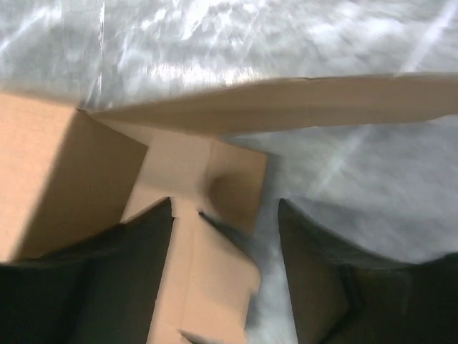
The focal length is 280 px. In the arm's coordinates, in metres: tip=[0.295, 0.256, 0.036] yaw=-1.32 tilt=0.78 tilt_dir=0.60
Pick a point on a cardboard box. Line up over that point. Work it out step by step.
Cardboard box: pixel (201, 172)
Where the gripper would land: (235, 197)
Offset right in the picture ≈ -0.022 m
Offset up in the picture ≈ 0.013 m
Picture right, in the arm's axes = (cos(yaw), sin(yaw)) = (cos(-1.32), sin(-1.32)) = (0.248, -0.969)
Picture up, in the arm's axes = (-sin(yaw), cos(yaw)) = (0.969, 0.248)
Move = offset right × picture right + offset up × picture up = -0.022 × (0.248, -0.969) + 0.013 × (0.969, 0.248) = (0.007, 0.025) m
Target = tip + move = (0.295, 0.256) + (0.007, 0.025) = (0.302, 0.281) m
Distance to move = √(0.007² + 0.025²) = 0.026 m
Lined up to begin with (within 0.02 m)? 0.026 ≥ 0.02, so no
